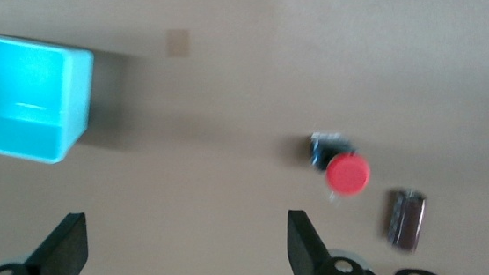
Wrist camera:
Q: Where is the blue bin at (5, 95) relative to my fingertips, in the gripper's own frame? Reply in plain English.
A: The gripper should go 22.4 cm left, 3.6 cm up and 22.6 cm forward.
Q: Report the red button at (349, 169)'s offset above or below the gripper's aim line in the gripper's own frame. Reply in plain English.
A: Move the gripper 2.1 cm down.
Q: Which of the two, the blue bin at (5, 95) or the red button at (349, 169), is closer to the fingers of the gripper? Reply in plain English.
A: The red button is closer.
